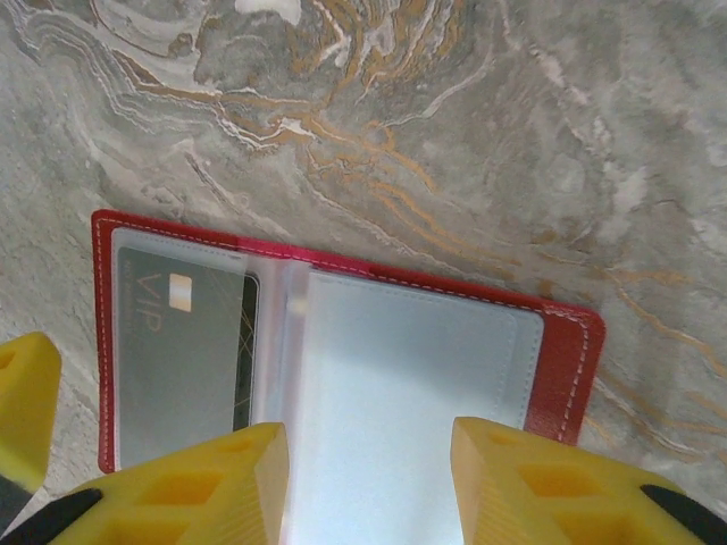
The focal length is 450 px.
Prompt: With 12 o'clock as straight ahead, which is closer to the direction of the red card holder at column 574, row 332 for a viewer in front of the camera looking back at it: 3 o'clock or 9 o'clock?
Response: 9 o'clock

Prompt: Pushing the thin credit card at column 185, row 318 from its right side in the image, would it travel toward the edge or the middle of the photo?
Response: the edge

